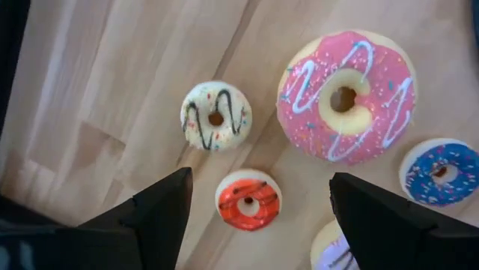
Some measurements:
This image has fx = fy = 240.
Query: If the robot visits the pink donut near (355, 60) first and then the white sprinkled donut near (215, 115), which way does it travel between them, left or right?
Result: left
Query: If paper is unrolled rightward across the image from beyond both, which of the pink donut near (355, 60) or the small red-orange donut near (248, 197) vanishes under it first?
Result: the small red-orange donut
